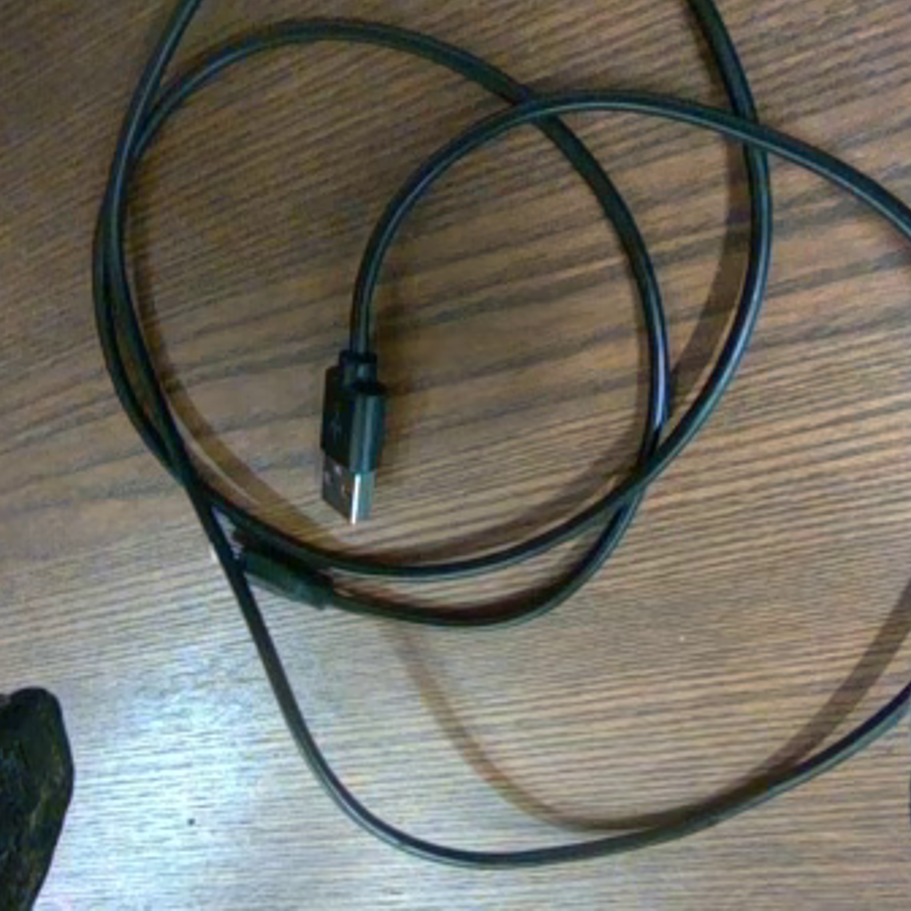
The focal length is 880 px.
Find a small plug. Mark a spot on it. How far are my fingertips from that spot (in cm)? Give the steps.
Where the fingertips would meet: pixel (497, 744), depth ≈ 9.5 cm
Small plug: pixel (353, 408), depth ≈ 16.9 cm
Ahead = object depth - fingertip depth = 16.9 - 9.5 = 7.4 cm
Right of the fingertips ≈ -2.8 cm
Down from the fingertips ≈ -3.7 cm
Total distance = √(ahead² + right² + down²) = √(7.4² + (-2.8)² + (-3.7)²) = 8.7 cm
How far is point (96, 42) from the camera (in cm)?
17.2
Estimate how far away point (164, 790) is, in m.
0.23
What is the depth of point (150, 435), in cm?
19.4
